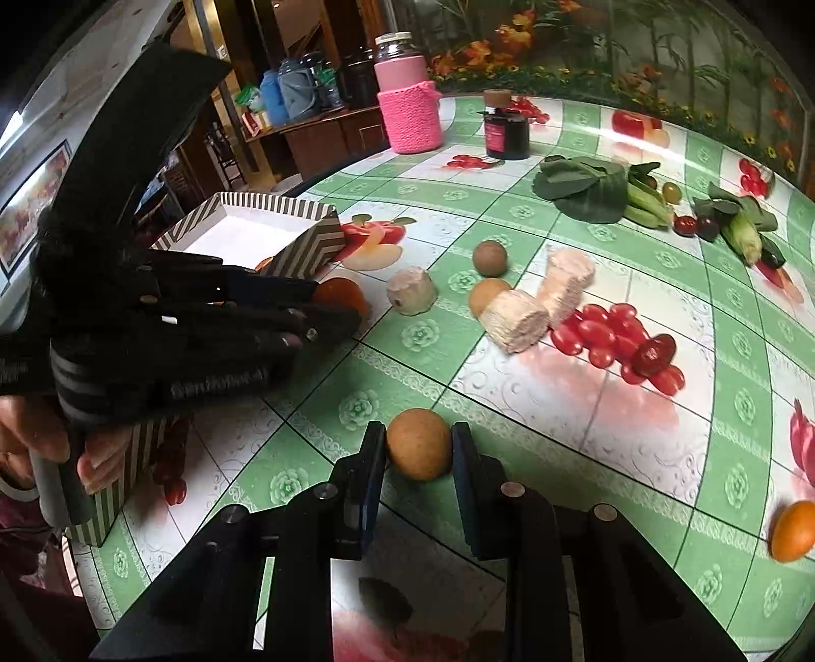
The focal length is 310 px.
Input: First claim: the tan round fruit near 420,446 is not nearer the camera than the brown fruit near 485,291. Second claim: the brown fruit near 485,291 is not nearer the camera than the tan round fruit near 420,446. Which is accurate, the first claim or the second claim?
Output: The second claim.
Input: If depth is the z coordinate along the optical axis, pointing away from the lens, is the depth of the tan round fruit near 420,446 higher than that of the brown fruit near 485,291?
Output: No.
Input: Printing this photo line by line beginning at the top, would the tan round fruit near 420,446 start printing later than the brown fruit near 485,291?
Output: Yes.
